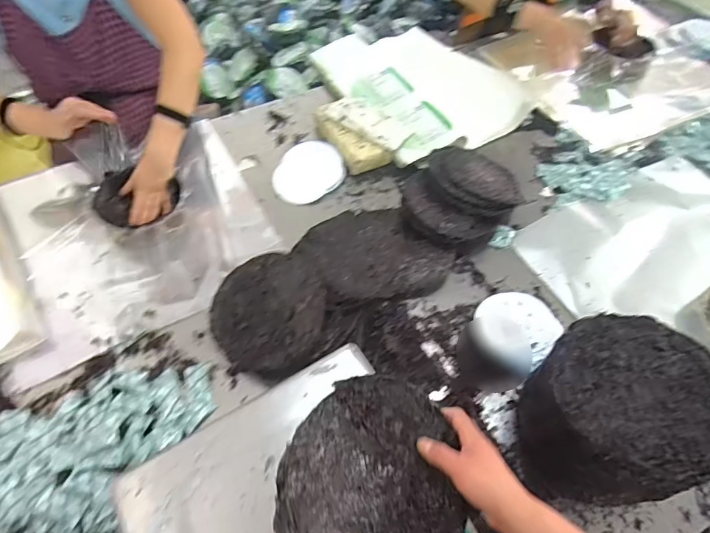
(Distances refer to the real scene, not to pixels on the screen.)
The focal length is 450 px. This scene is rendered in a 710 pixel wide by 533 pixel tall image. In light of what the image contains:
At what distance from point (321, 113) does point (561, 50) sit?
0.643 metres

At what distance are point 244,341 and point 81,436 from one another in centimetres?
26.0

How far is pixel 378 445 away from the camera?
0.502 metres

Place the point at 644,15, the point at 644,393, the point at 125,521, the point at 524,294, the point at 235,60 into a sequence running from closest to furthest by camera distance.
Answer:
the point at 125,521 → the point at 644,393 → the point at 524,294 → the point at 644,15 → the point at 235,60

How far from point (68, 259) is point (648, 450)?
0.953 m

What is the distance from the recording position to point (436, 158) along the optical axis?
0.956 meters

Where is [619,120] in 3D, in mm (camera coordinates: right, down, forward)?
(730, -403, 1244)

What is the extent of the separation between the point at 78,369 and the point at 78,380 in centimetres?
1.9

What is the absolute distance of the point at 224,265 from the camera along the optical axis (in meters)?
0.862

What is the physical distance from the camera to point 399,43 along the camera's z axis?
50.32 inches

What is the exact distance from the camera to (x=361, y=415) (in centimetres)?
51.4

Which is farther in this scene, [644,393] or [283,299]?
[283,299]

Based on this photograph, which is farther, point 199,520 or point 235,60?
point 235,60

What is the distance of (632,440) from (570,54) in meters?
1.044

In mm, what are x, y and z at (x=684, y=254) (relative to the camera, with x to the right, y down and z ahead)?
(650, -24, 891)

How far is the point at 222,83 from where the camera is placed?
6.158ft

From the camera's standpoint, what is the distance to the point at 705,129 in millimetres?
1084

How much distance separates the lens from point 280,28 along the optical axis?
5.892 feet

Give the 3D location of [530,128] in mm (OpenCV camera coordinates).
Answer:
(436, -343, 1121)

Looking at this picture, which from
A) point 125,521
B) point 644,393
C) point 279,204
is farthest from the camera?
point 279,204

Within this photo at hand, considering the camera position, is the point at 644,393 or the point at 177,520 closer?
the point at 177,520

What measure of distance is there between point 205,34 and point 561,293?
2075 millimetres

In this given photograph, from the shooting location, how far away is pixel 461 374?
0.760m
